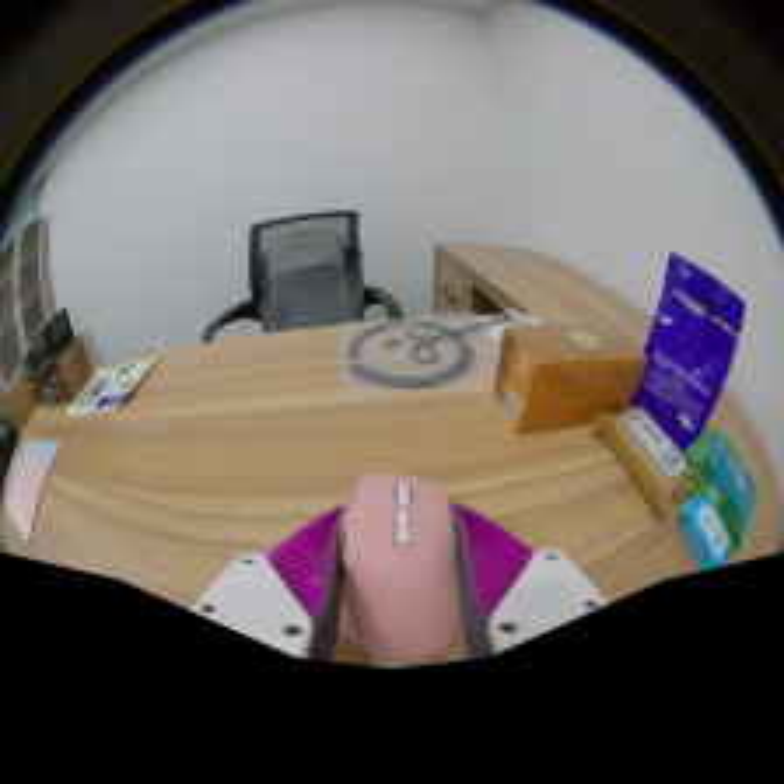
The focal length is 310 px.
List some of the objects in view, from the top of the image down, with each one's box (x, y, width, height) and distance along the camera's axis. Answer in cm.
- black office chair: [203, 210, 199, 133], 91.5 cm
- wooden cabinet: [434, 245, 84, 70], 91.9 cm
- transparent plastic sheet: [340, 312, 174, 84], 37.4 cm
- orange cardboard box: [494, 326, 154, 108], 22.5 cm

